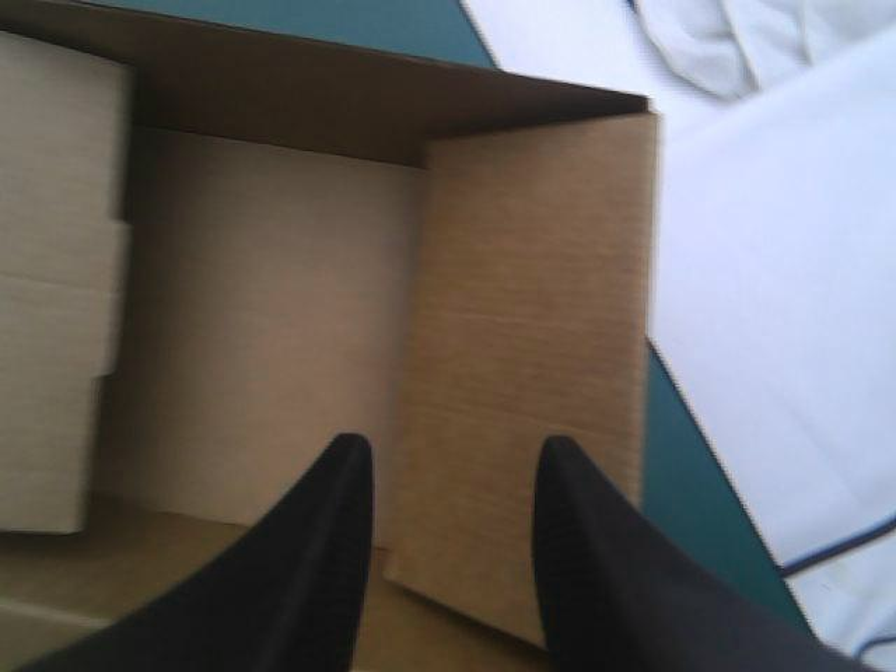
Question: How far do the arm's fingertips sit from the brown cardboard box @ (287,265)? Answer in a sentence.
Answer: I'd put it at 19.0 cm.

